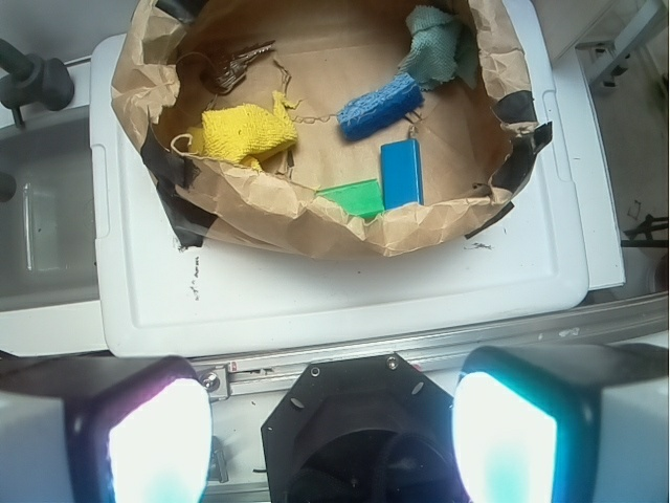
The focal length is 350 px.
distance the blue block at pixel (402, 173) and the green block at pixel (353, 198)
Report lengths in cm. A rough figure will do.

4cm.

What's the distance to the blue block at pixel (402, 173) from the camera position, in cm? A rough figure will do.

27cm.

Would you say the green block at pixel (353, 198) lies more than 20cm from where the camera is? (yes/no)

Yes.

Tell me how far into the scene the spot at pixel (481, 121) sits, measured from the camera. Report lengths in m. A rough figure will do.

0.28m.

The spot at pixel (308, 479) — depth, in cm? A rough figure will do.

20cm.

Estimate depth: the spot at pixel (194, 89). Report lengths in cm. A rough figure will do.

29cm.

